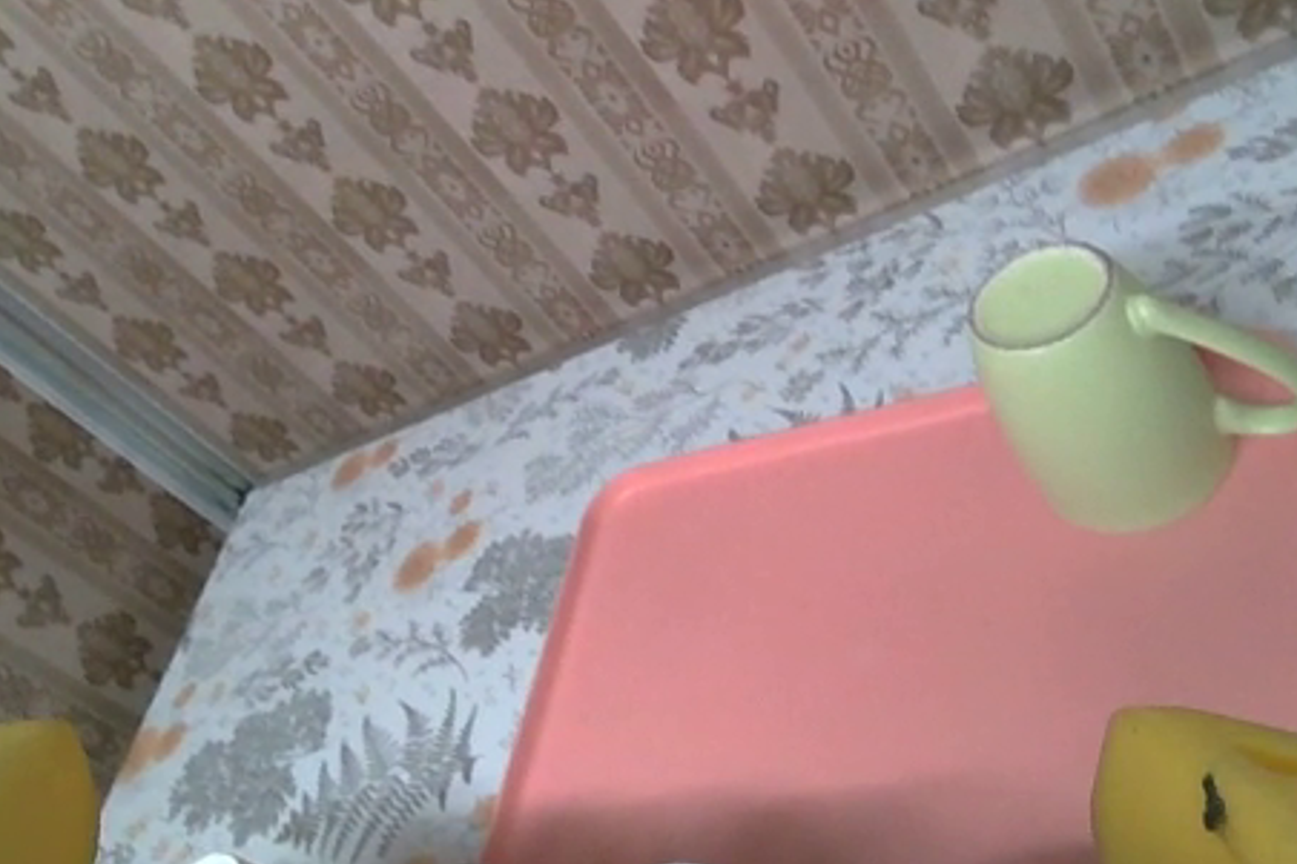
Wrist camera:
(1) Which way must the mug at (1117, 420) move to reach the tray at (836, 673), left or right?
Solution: left
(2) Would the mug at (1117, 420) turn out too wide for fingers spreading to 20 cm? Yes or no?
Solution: no
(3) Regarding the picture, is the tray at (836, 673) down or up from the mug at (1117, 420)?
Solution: down
